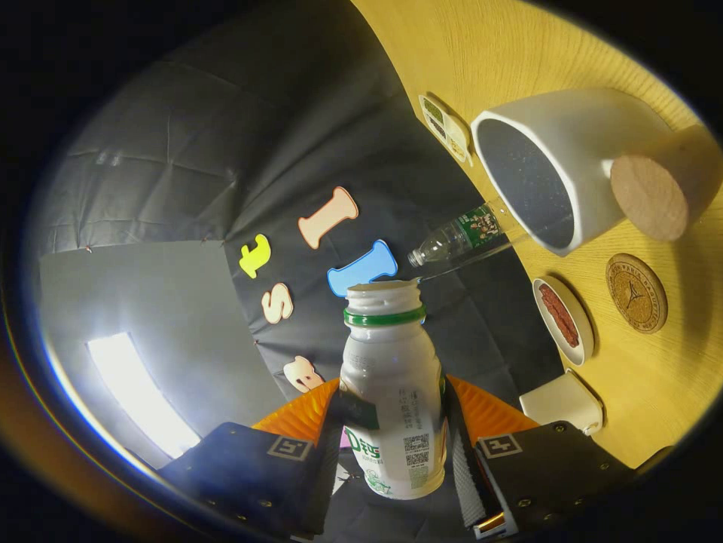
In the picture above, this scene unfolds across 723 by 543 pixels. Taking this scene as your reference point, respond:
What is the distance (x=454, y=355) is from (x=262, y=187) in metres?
1.19

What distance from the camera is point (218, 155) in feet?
2.70

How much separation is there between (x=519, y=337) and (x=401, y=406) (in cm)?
67.9

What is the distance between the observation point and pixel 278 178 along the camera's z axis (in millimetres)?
1058

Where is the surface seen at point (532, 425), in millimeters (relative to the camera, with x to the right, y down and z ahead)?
(65, 71, 62)

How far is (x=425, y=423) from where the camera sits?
9.1 cm

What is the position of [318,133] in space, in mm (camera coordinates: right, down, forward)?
(-203, -650, 868)

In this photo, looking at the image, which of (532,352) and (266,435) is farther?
(532,352)

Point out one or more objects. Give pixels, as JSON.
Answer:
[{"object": "thick wooden handle", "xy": [663, 192]}, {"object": "wooden counter", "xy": [671, 392]}]

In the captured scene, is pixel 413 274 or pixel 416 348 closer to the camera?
pixel 416 348

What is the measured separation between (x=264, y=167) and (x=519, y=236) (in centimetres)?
110.8

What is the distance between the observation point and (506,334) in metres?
0.61

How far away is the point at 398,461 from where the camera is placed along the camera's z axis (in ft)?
0.29

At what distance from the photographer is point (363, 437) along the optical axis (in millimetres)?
94

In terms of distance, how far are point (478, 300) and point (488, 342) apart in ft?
0.50

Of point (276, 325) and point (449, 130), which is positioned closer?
point (449, 130)

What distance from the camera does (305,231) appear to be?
1.04 meters

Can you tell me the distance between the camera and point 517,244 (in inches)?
17.28
